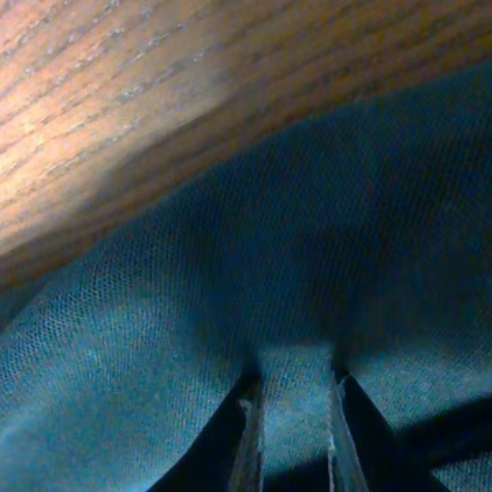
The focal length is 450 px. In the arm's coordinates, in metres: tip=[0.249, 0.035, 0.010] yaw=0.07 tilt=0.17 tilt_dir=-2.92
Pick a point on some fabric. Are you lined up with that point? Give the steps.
Fabric: pixel (468, 237)
Going straight down, the gripper lands at: (299, 371)
Gap right in the picture ≈ 0.033 m
Gap up in the picture ≈ 0.035 m
Picture right, in the arm's axes = (cos(yaw), sin(yaw)) = (cos(0.07), sin(0.07)) = (0.998, 0.070)
Picture up, in the arm's axes = (-sin(yaw), cos(yaw)) = (-0.070, 0.998)
Move = gap right * picture right + gap up * picture up = 0.033 * (0.998, 0.070) + 0.035 * (-0.070, 0.998) = (0.030, 0.037) m
New position = tip + move = (0.249, 0.035) + (0.030, 0.037) = (0.279, 0.072) m
Distance to move = sqrt(0.030^2 + 0.037^2) = 0.048 m
Lined up (within 0.02 m)? 0.048 >= 0.02, so no
